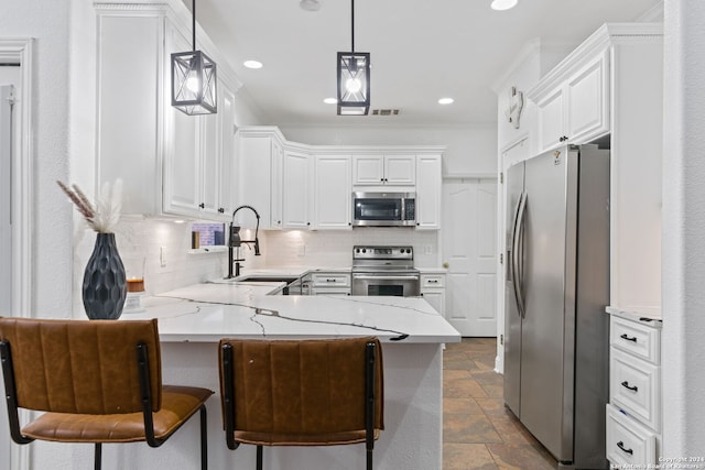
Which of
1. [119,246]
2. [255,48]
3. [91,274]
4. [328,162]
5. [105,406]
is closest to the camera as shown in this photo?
[105,406]

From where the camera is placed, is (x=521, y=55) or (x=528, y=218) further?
(x=521, y=55)

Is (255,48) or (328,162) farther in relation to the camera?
(328,162)

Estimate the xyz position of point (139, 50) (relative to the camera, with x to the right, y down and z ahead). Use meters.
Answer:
(-1.04, -0.91, 1.96)

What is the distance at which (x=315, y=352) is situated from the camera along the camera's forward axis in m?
1.11

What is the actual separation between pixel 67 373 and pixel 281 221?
3.58m

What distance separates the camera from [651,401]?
1.81 m

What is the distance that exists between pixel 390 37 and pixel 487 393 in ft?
9.88

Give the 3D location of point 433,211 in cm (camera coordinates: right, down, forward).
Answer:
(102, -29, 506)

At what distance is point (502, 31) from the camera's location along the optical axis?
3035 millimetres

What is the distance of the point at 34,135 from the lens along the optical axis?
171 cm

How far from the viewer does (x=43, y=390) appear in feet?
3.77

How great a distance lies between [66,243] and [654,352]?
2638mm

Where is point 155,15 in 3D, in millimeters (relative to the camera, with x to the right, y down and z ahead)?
(-964, -1075, 1961)

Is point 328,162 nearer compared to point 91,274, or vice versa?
point 91,274

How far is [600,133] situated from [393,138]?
11.1 ft

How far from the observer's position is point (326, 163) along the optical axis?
5.07 meters

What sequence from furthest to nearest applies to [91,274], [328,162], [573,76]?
[328,162] → [573,76] → [91,274]

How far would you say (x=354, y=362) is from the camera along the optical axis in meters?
1.13

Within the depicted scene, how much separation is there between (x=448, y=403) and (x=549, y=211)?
1.72 metres

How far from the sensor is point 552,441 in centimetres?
230

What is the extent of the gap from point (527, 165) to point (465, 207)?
9.20 ft

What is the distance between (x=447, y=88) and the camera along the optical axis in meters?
4.17
